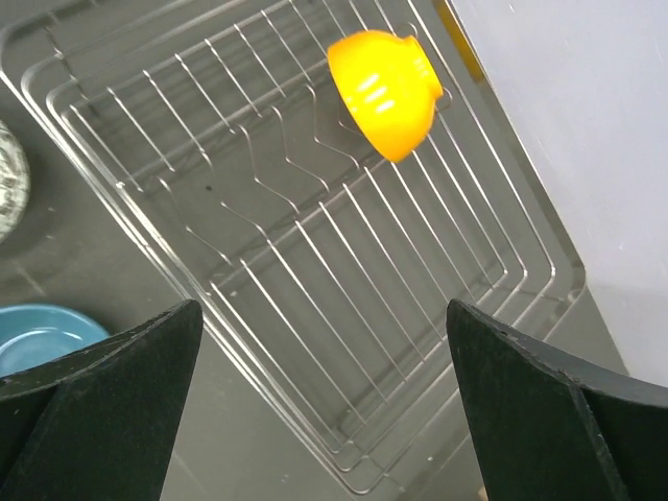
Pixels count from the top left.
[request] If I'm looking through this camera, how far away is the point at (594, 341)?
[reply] approx. 57.4 centimetres
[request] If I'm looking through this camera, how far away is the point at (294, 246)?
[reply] approx. 39.2 centimetres
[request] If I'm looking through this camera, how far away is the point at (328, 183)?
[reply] approx. 40.8 centimetres
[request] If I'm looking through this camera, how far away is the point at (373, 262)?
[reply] approx. 42.7 centimetres
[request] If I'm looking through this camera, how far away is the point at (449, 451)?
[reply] approx. 46.4 centimetres
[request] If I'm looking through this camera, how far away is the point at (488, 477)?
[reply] approx. 11.2 centimetres
